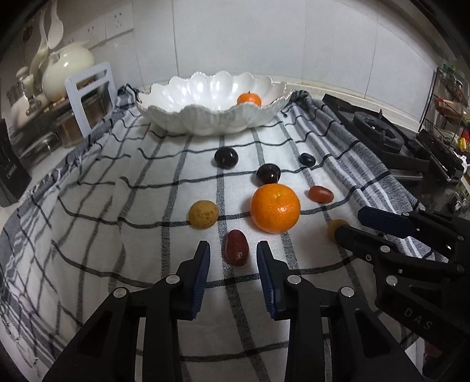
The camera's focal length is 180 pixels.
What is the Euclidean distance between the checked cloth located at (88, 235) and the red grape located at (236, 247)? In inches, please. Roughly 6.6 inches in a straight line.
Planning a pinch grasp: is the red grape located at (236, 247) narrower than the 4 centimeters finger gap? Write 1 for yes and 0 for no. 1
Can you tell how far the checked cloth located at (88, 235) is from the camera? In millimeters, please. Looks like 153 millimeters.
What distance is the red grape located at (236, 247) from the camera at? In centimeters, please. It's 13.7 centimeters away.
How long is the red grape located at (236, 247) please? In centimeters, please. close to 3.0 centimeters
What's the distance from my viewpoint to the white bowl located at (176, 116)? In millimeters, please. The depth is 205 millimeters.
